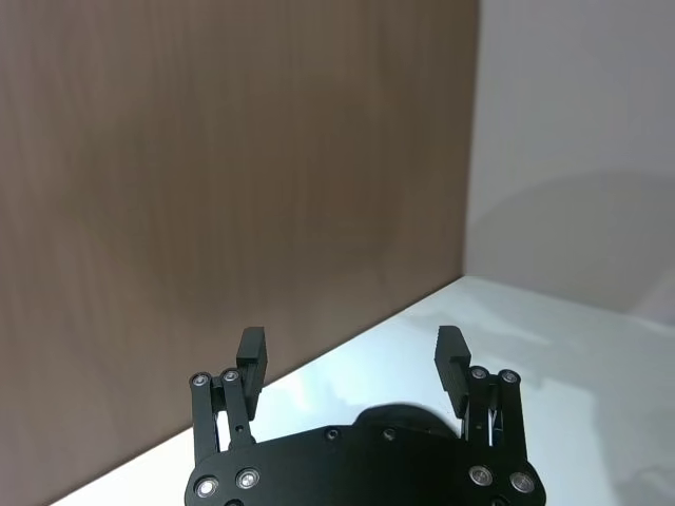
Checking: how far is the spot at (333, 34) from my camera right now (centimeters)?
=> 49.0
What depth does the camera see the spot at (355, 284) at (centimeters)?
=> 62.4
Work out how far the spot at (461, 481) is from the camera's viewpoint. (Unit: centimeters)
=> 11.4
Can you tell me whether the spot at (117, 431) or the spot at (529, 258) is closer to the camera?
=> spot at (117, 431)
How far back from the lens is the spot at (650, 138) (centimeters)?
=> 61.0
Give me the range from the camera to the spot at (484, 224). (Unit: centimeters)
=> 81.9
